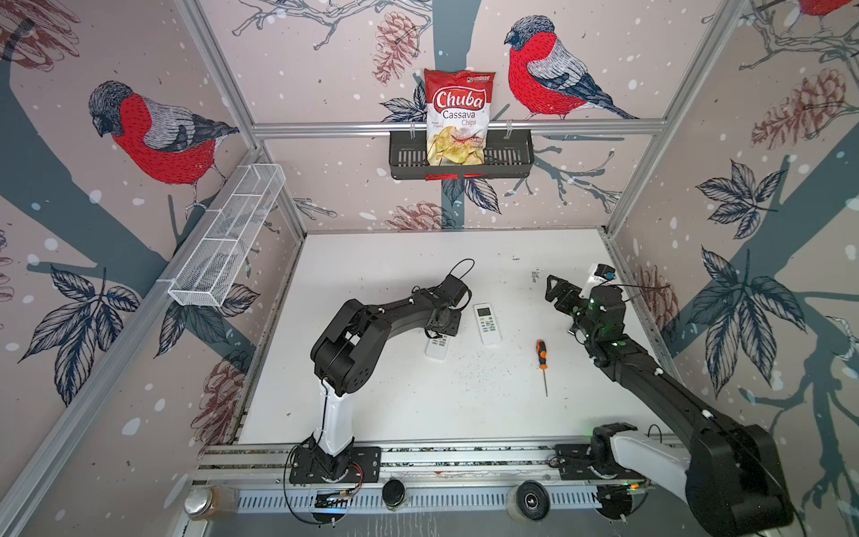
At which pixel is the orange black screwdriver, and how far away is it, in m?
(541, 347), 0.913 m
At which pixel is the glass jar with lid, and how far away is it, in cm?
(201, 502), 61.4 cm
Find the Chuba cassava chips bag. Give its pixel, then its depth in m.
(457, 102), 0.841 m
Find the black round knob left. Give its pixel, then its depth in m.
(394, 493), 0.625 m
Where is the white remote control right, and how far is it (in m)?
(490, 333), 0.949 m
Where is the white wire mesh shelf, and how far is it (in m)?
(206, 279), 0.707 m
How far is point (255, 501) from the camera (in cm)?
70.7
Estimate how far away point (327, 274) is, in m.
1.12
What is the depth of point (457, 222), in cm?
125.7
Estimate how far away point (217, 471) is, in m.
0.75
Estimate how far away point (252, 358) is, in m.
0.97
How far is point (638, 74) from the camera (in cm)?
85.5
